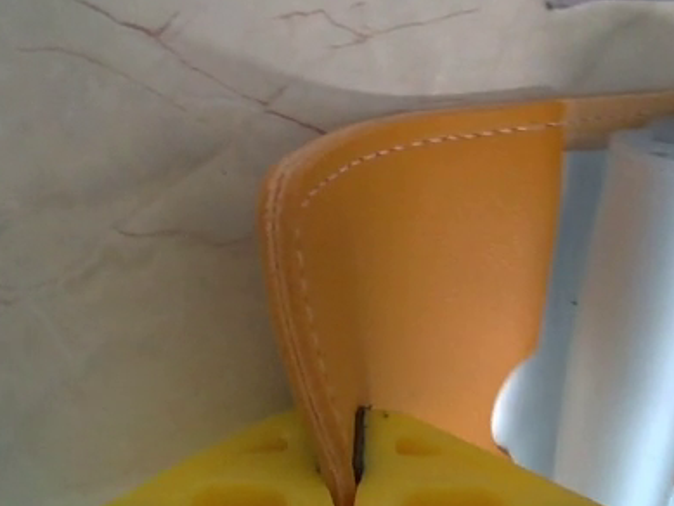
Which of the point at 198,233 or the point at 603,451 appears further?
the point at 603,451

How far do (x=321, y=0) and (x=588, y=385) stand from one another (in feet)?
0.233

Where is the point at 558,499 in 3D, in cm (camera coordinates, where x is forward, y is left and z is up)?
(6.8, -2.2, -2.4)

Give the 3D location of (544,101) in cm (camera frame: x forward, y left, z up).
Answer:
(9.5, -3.0, 2.2)

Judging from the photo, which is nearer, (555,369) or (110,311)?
(110,311)

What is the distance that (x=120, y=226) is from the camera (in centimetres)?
7.6

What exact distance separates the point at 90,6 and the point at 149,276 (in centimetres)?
3.1

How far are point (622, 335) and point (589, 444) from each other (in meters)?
0.021

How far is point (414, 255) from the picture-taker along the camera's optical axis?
0.090 metres

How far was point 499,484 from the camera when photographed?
71mm

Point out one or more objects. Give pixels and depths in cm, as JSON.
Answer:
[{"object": "card holder", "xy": [421, 281], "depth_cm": 9.3}]

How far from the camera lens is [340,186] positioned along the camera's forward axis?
0.079 m

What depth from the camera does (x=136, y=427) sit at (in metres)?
0.088

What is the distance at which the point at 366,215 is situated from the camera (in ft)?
0.272

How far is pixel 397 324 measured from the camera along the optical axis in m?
0.092

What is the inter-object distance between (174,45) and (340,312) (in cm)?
3.6

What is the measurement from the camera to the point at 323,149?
77mm
